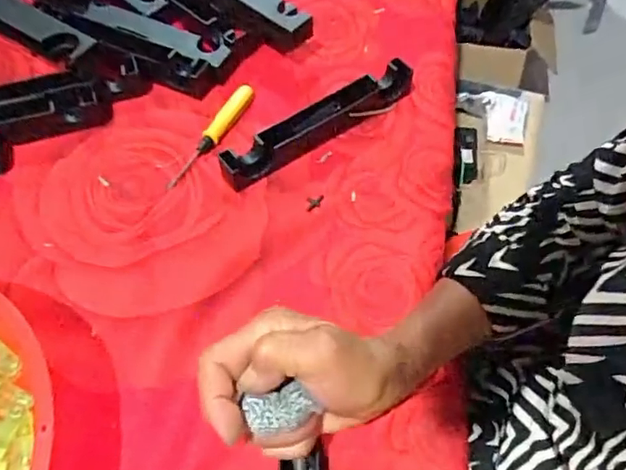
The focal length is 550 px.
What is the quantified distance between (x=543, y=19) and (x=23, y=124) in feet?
3.072

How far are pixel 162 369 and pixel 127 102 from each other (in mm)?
272

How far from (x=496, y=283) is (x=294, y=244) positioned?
162mm

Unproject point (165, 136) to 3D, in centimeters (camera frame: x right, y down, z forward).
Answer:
(-13.2, -8.8, 50.6)

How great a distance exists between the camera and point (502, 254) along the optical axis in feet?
1.139

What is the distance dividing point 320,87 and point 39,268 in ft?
0.981

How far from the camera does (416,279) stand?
1.418 feet

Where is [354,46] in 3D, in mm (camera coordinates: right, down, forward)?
(43, -196, 575)

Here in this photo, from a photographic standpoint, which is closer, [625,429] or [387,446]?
[625,429]

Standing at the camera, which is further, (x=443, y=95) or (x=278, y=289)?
(x=443, y=95)

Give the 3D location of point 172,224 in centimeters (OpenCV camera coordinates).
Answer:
(-11.1, -0.8, 44.3)

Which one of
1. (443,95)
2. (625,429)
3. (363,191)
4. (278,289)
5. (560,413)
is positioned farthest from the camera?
(443,95)

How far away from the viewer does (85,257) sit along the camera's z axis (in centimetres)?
43.1

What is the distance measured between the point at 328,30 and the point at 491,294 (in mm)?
362

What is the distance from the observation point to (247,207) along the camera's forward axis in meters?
0.456

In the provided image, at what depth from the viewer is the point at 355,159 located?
0.496m

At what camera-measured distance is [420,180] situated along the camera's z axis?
1.596 ft

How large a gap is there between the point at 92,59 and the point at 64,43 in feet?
0.082

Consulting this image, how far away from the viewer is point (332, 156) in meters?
0.496

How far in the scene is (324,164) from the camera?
1.610 ft

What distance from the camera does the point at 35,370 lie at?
0.312m

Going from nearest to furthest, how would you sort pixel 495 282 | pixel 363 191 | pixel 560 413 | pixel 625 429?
pixel 625 429 → pixel 560 413 → pixel 495 282 → pixel 363 191

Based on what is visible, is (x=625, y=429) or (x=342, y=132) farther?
(x=342, y=132)
